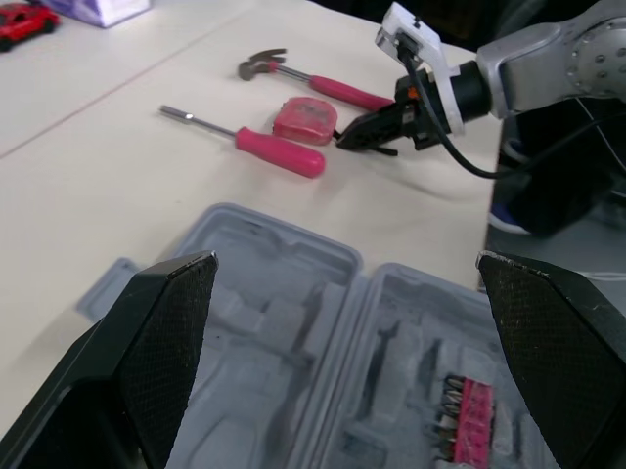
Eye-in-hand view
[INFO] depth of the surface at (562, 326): 7 centimeters
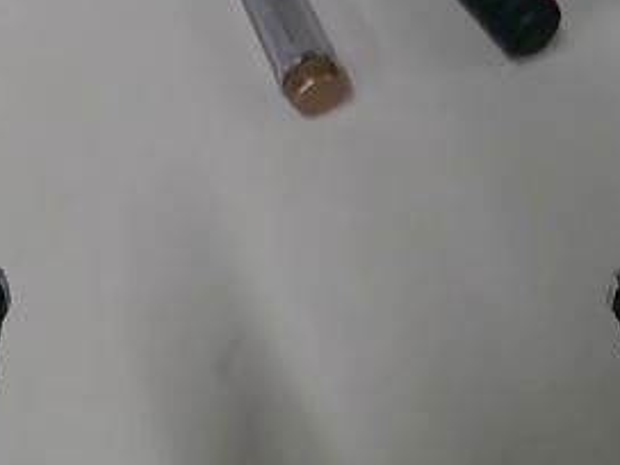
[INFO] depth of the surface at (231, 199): 18 centimeters
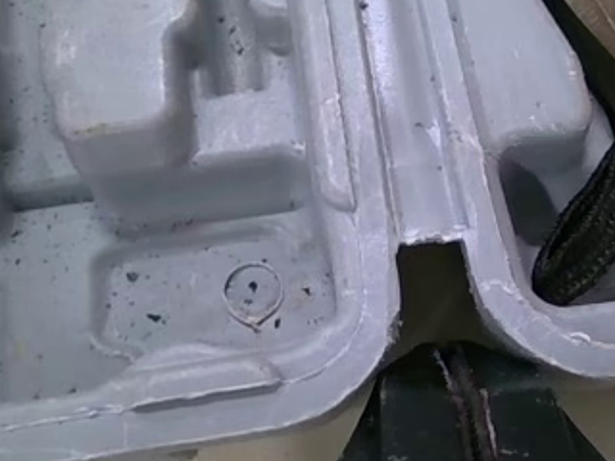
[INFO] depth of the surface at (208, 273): 10 centimeters
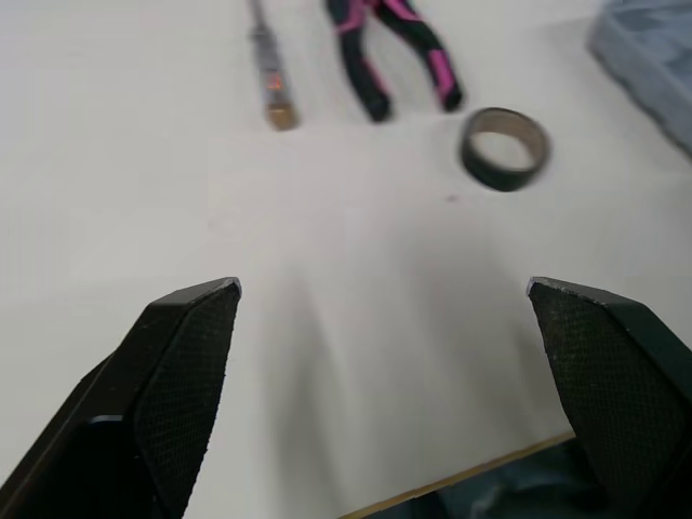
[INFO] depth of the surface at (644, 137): 21 centimeters
